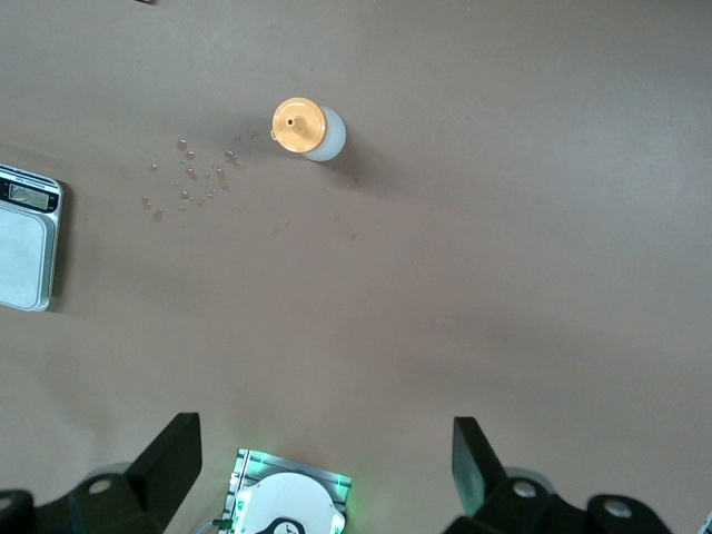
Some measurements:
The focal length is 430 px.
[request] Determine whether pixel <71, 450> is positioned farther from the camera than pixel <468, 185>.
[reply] Yes
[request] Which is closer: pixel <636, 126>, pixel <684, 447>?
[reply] Pixel <636, 126>
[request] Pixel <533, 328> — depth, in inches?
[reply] 25.1 in
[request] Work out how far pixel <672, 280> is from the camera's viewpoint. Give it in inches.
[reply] 24.1 in
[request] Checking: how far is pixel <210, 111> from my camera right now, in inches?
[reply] 22.9 in
